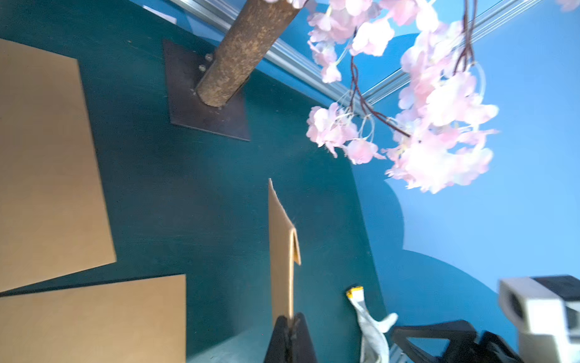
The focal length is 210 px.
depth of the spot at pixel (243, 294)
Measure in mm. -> 323mm or so.
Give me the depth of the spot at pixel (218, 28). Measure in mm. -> About 378mm from the camera.
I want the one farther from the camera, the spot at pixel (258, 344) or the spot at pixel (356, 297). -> The more distant is the spot at pixel (356, 297).
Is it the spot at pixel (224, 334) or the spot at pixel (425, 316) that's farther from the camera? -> That's the spot at pixel (425, 316).
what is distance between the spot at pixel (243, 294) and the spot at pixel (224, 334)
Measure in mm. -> roughly 57mm
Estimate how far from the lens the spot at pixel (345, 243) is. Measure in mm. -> I'd estimate 565mm.
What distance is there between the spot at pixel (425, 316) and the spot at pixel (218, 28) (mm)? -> 821mm
